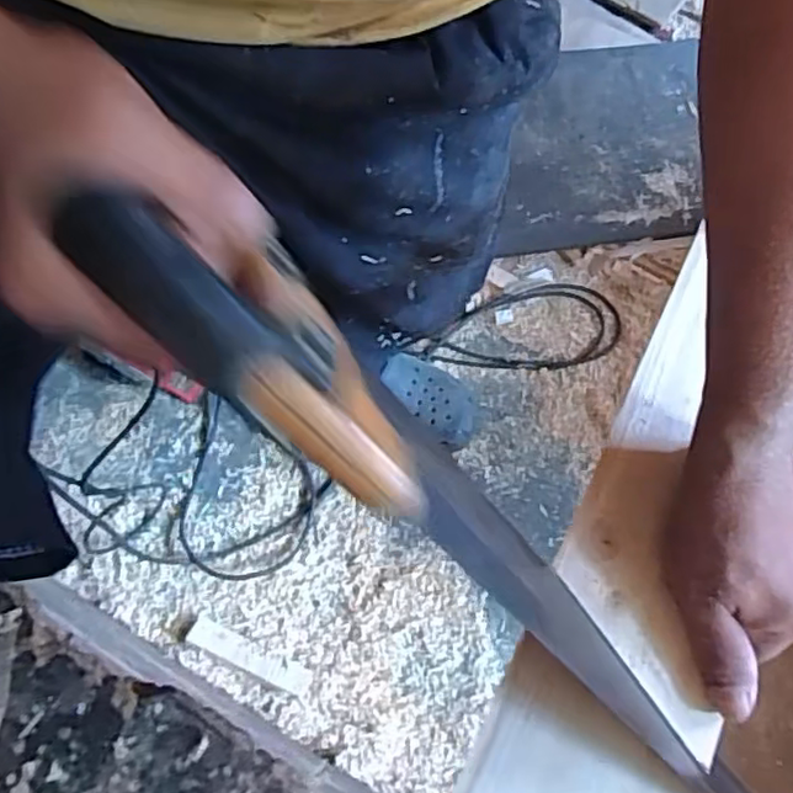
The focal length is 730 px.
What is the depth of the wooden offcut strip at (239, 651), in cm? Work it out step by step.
Edge pixels: (189, 627), (308, 688)
Real size ≈ 19.0 cm
Size in pixels = √((308 − 189)² + (688 − 627)²) = 134 px
Distance = focal length × real size / size in pixels = 730 × 19.0 / 134 = 103.5 cm
